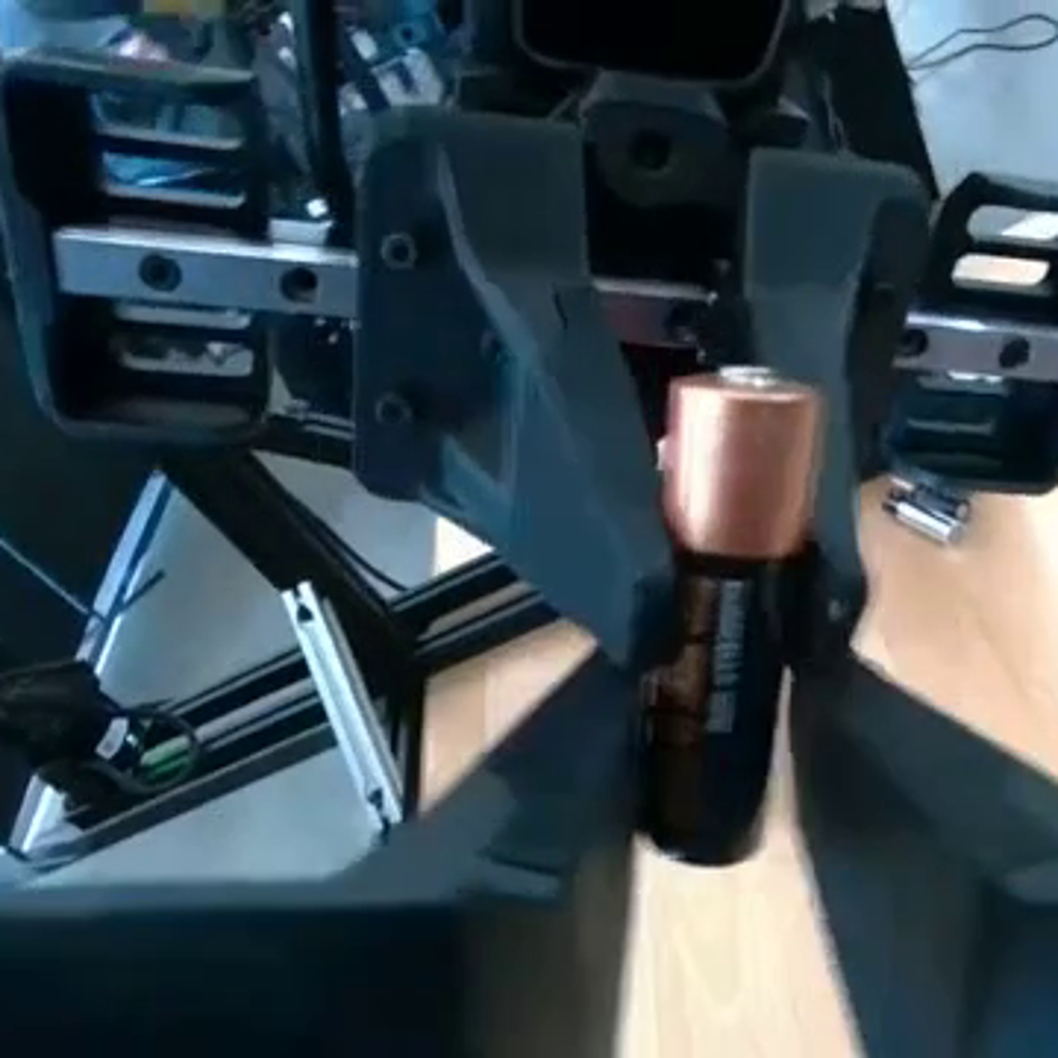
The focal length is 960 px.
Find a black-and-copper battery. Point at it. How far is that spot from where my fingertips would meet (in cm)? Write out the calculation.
Where the fingertips would meet: pixel (714, 690), depth ≈ 10.9 cm
Black-and-copper battery: pixel (739, 412), depth ≈ 8.8 cm
Forward = object depth − fingertip depth = 8.8 − 10.9 = -2.1 cm
Right of the fingertips ≈ 0.0 cm
Down from the fingertips ≈ -2.9 cm
Distance = √(forward² + right² + down²) = √((-2.1)² + 0.0² + (-2.9)²) = 3.6 cm
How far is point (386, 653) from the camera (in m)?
0.626
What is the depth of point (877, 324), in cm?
15.0
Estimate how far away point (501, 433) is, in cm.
13.6
